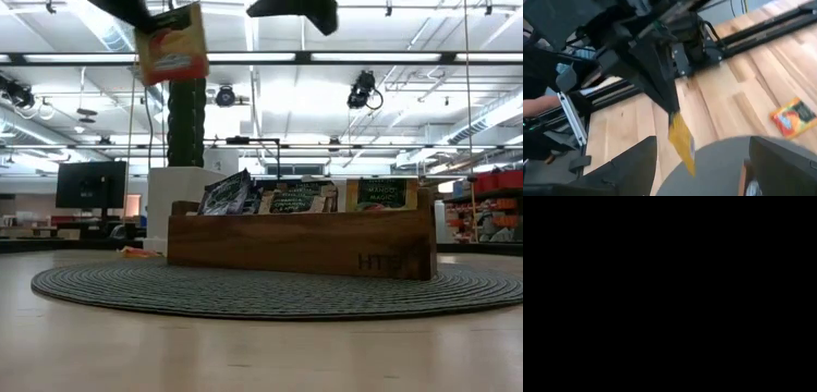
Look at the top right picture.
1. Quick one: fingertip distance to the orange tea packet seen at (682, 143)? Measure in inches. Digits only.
3.1
